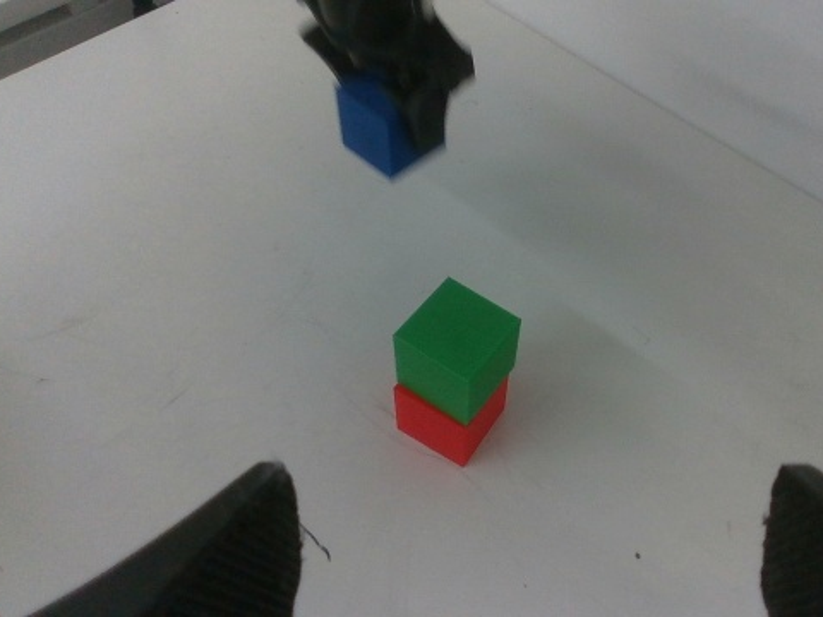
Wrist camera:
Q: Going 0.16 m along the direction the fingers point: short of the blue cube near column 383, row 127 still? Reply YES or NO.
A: YES
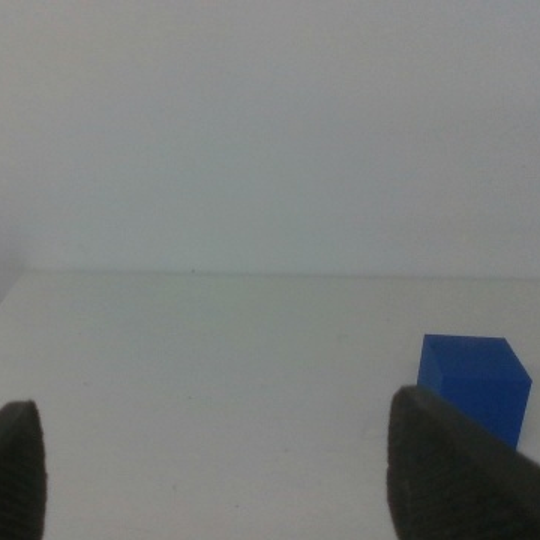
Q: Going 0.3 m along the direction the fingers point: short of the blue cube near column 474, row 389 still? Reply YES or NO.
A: NO
